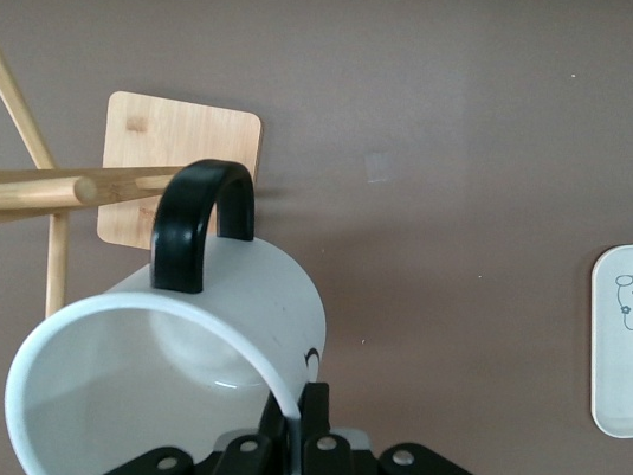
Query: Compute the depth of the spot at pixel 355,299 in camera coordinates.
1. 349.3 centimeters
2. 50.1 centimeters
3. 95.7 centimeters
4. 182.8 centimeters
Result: 2. 50.1 centimeters
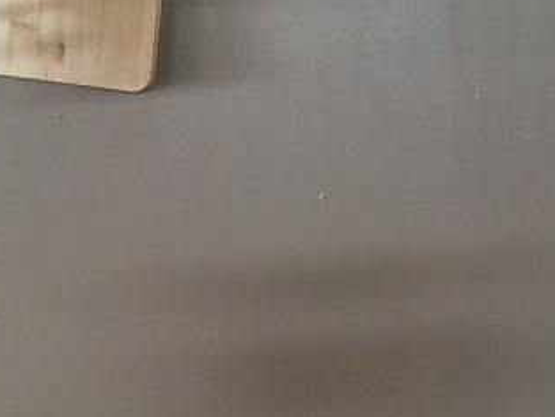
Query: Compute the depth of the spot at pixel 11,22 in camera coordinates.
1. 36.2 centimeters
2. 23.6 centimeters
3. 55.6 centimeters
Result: 3. 55.6 centimeters
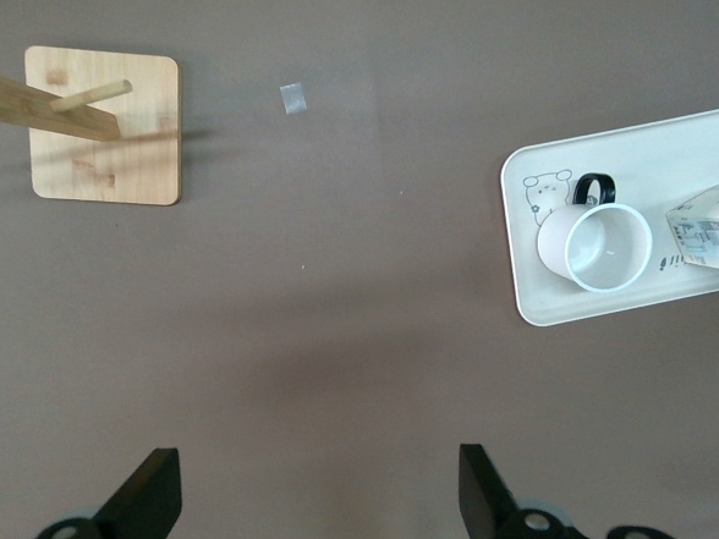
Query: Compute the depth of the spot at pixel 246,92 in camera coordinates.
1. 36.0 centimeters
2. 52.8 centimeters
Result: 2. 52.8 centimeters
